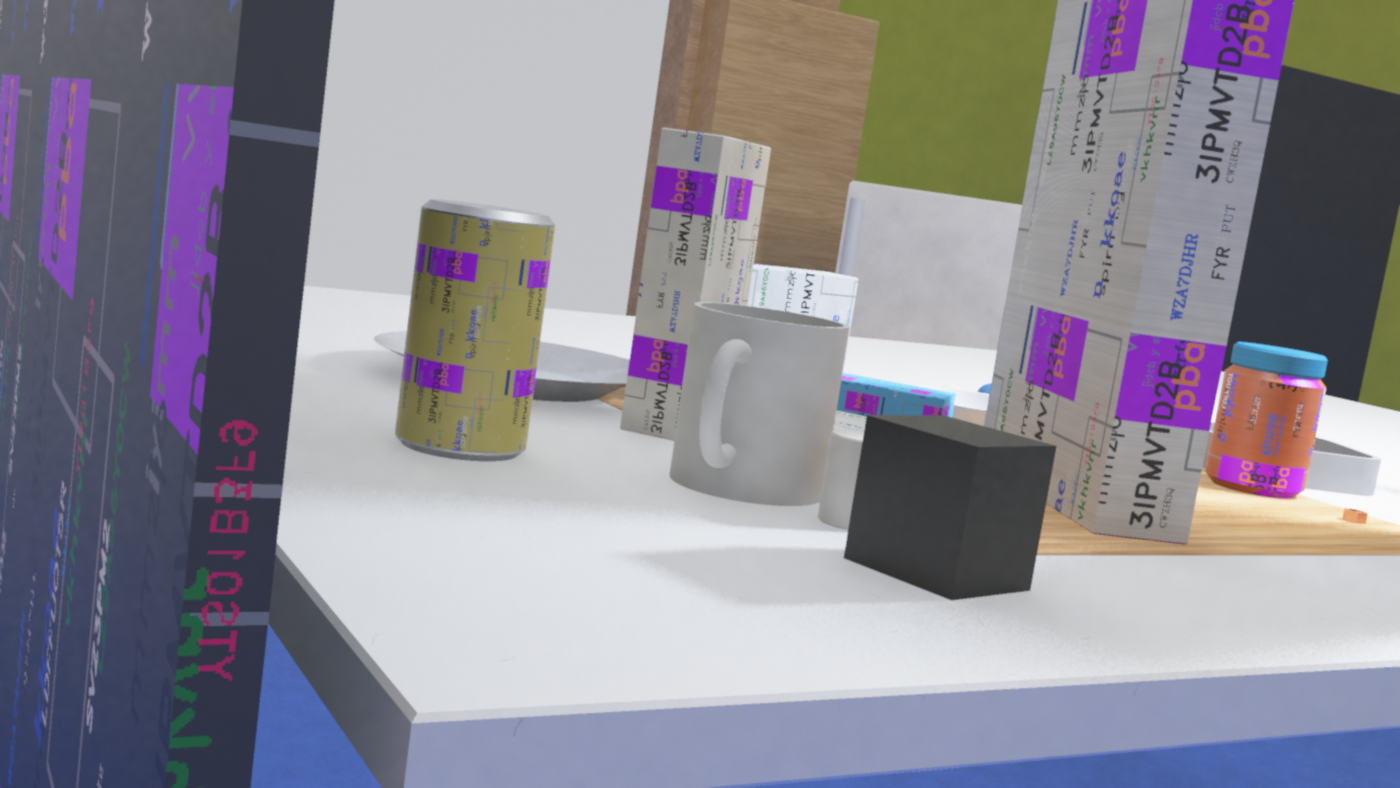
**Question:** Need depth of the box at <690, 262> from the camera. I need it in centimetres. No need to be exact.
**Answer:** ~83 centimeters

**Question:** Camera-to-surface at <922, 483> range (centimetres)? No need to be exact.
**Answer:** ~59 centimeters

**Question:** The mug at <758, 404> farther than the block at <949, 505> by (centimetres)? No need to be exact.
**Answer:** ~12 centimeters

**Question:** Which has the larger distance to the camera, the jar at <1267, 420> or the surface at <1258, 688>?
**Answer:** The jar at <1267, 420>

**Question:** Please tell me the depth of the surface at <810, 42> as seen from the camera. I need it in centimetres. No need to be exact.
**Answer:** ~305 centimeters

**Question:** what is distance of the surface at <411, 359> to the camera
I need it in centimetres. No need to be exact.
**Answer:** ~71 centimeters

**Question:** Tell me which of the surface at <1199, 445> and the surface at <76, 702> is more distant from the lens.
**Answer:** The surface at <1199, 445>

**Question:** Find the distance between the surface at <1003, 769> and the camera. I need it in centimetres. No need to be exact.
**Answer:** ~221 centimeters

